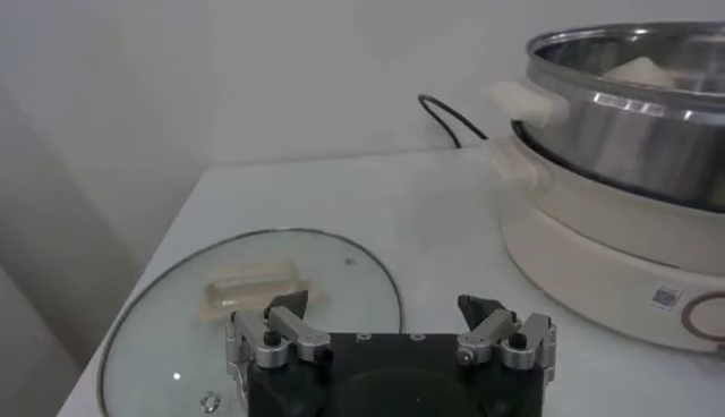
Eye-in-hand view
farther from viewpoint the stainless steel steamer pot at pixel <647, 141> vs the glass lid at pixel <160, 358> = The glass lid.
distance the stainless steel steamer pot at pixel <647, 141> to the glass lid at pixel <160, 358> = 428 mm.
